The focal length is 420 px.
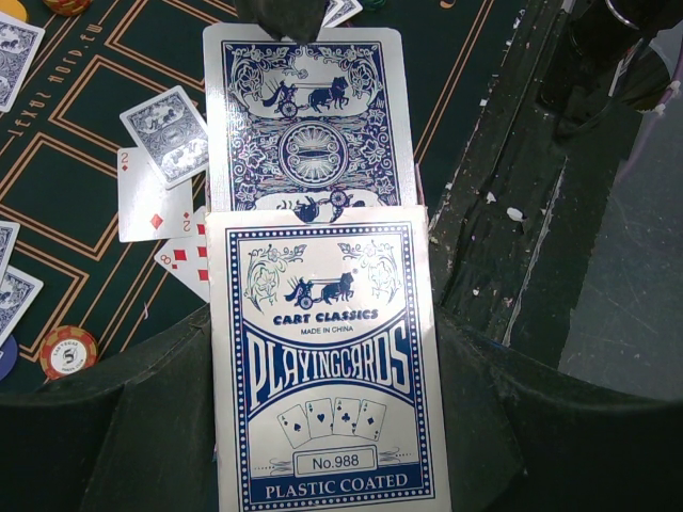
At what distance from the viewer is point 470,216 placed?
411mm

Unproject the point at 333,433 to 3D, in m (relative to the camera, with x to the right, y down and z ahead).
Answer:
(0.000, 0.047, 0.112)

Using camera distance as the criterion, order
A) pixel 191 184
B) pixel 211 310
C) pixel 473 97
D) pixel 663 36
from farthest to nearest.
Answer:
pixel 663 36
pixel 473 97
pixel 191 184
pixel 211 310

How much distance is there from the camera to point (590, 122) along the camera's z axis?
44.4 cm

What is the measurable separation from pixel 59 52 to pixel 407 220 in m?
0.423

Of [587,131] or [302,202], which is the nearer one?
[302,202]

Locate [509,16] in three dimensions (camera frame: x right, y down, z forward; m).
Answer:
(0.197, -0.272, 0.462)

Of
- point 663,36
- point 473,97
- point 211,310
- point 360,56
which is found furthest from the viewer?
point 663,36

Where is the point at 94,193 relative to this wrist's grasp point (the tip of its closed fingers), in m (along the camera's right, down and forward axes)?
(-0.208, -0.076, 0.213)

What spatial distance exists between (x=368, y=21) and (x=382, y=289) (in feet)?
1.335

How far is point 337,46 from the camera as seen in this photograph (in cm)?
13.6

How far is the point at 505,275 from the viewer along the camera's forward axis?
398mm

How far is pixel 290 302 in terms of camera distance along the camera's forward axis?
11.8cm

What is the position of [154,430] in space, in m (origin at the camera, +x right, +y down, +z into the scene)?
(-0.014, 0.013, 0.032)

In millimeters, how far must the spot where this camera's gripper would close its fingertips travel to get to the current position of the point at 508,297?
296

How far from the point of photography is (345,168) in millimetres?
130

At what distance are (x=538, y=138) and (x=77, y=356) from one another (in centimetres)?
47.3

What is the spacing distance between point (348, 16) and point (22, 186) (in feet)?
1.127

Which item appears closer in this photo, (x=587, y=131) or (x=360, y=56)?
(x=360, y=56)

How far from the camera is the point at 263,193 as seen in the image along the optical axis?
4.94 inches

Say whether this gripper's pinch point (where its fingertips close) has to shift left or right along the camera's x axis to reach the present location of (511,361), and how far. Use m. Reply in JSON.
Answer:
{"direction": "right", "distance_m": 0.040}

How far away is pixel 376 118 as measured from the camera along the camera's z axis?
0.134 meters

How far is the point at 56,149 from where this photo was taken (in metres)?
0.367

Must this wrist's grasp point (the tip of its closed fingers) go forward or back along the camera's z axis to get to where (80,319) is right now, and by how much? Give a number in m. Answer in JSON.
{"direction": "forward", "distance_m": 0.190}

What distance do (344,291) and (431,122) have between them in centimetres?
34.7

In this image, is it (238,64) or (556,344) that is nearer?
(238,64)

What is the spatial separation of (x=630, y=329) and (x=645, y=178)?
6.47 inches
